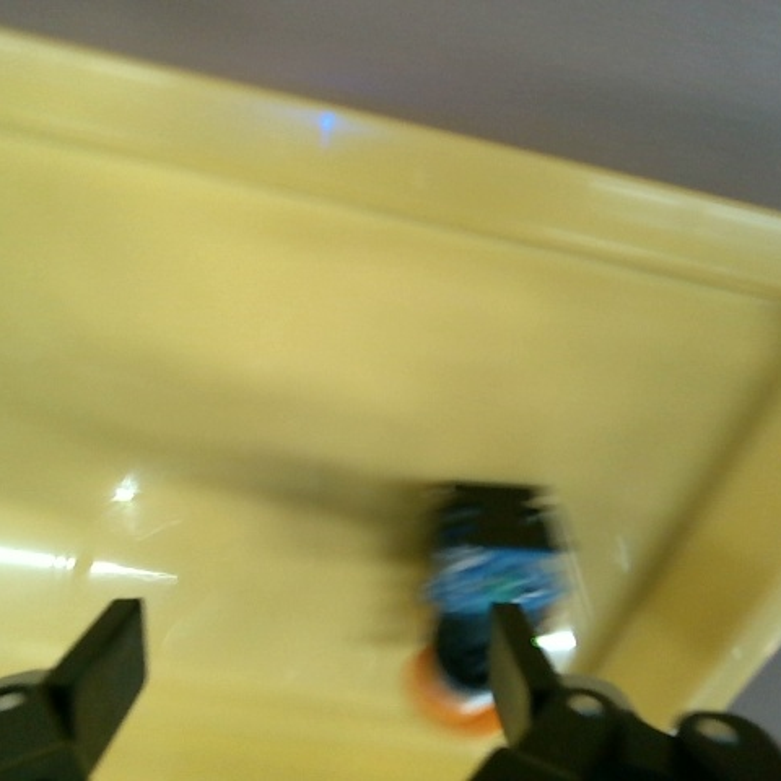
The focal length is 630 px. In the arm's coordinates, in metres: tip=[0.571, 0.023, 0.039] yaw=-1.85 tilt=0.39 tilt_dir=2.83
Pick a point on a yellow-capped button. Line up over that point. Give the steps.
Yellow-capped button: pixel (466, 640)
Spot straight below the gripper: (330, 517)
Offset right in the image ~ 0.040 m
Offset up in the image ~ -0.025 m
Image right, in the arm's axes = (cos(yaw), sin(yaw)) = (cos(-1.85), sin(-1.85)) = (-0.276, -0.961)
Image up, in the arm's axes = (-sin(yaw), cos(yaw)) = (0.961, -0.276)
Move = offset right * image right + offset up * image up = 0.040 * (-0.276, -0.961) + (-0.025) * (0.961, -0.276) = (-0.035, -0.032) m
Goal = tip + move = (0.571, 0.023) + (-0.035, -0.032) = (0.536, -0.009) m
Length of the move = sqrt((-0.035)**2 + (-0.032)**2) = 0.047 m
Lined up to begin with (within 0.02 m)? 0.047 >= 0.02, so no
